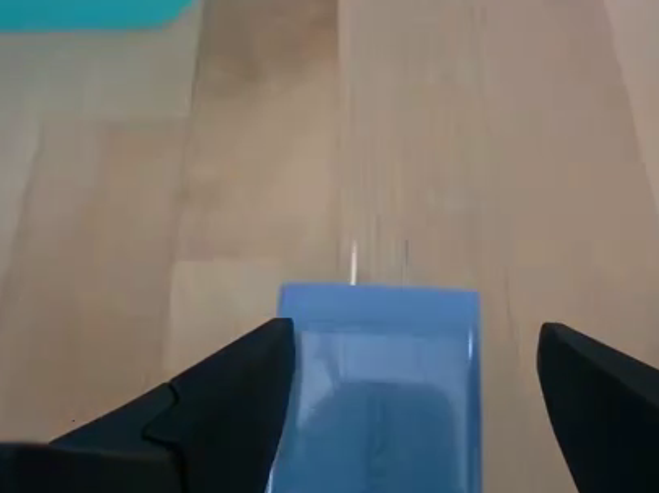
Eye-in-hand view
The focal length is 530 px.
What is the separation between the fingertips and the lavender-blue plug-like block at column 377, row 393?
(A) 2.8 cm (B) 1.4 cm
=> B
